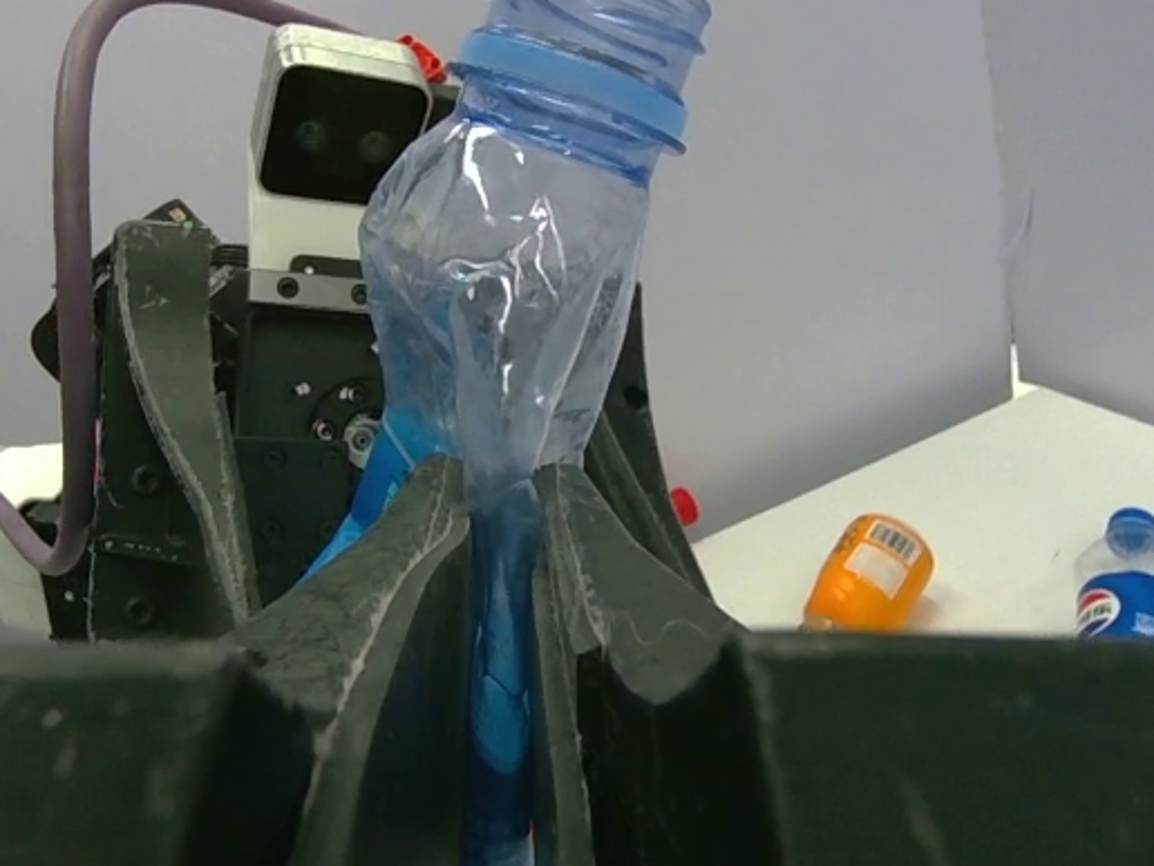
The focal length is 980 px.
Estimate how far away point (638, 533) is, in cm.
22.2
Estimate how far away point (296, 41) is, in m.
0.251
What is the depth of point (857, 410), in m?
0.887
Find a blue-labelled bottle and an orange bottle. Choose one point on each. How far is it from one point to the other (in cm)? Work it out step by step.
Blue-labelled bottle: at (1130, 567), depth ≈ 60.6 cm
Orange bottle: at (880, 565), depth ≈ 62.9 cm
Gap across the image ≈ 15.1 cm
Depth gap = 62.9 − 60.6 = 2.3 cm
Straight-line distance = √(gap across the image² + depth gap²) = √(15.1² + 2.3²) = 15.3 cm
